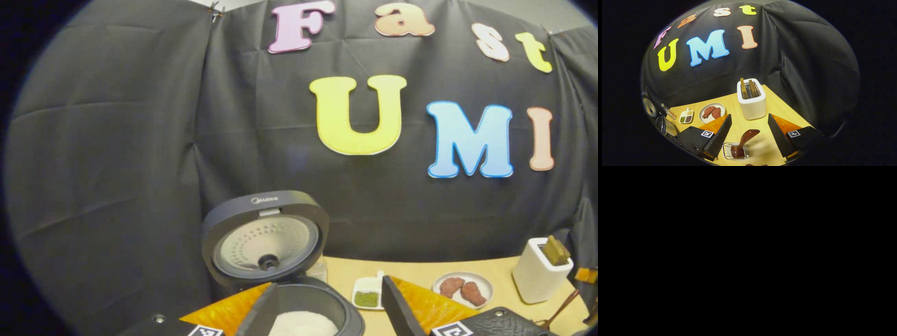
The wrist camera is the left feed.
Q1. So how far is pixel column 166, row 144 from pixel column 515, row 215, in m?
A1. 1.509m

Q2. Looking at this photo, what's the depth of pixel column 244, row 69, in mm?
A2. 904mm

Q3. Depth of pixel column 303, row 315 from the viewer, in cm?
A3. 42.8cm

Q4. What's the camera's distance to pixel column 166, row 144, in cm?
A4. 80.8cm

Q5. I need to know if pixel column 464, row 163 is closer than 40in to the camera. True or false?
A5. true

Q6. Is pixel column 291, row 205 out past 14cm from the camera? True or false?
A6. true

